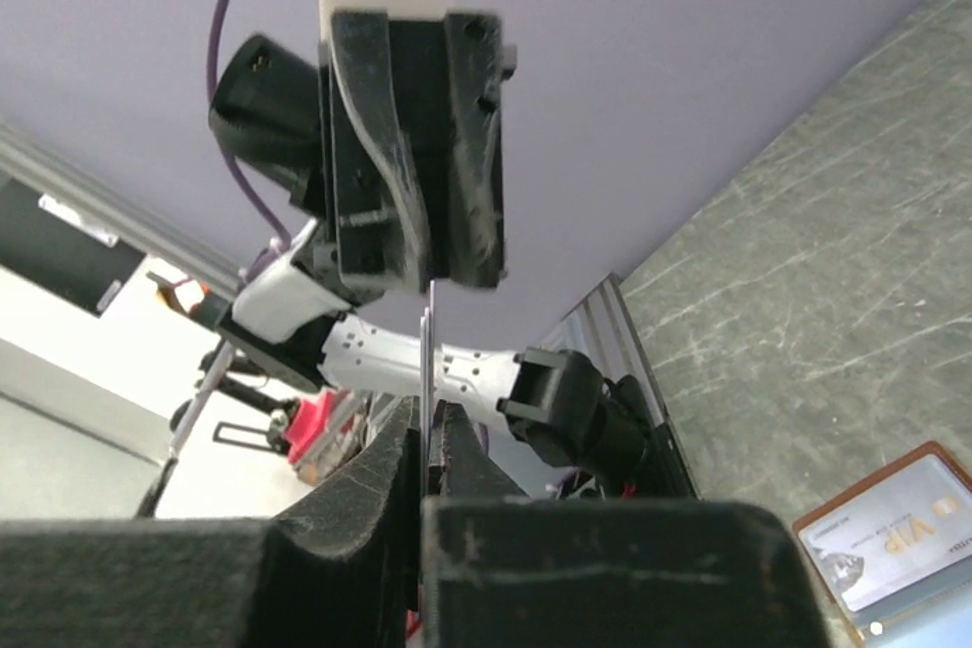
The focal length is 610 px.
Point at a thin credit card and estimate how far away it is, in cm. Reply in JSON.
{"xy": [915, 526], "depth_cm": 34.7}
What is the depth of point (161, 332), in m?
3.35
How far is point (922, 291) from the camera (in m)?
0.43
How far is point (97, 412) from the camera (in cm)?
305.0
